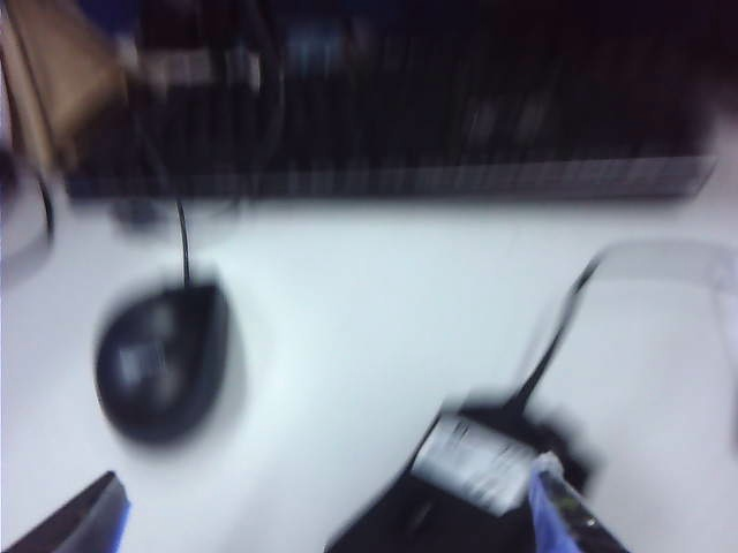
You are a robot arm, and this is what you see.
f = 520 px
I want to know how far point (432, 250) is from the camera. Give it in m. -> 0.330 m
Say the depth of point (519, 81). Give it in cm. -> 37.1 cm
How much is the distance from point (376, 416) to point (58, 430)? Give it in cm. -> 16.7 cm
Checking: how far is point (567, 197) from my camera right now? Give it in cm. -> 32.3 cm
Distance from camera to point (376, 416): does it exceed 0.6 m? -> No
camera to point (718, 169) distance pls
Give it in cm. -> 34.7 cm
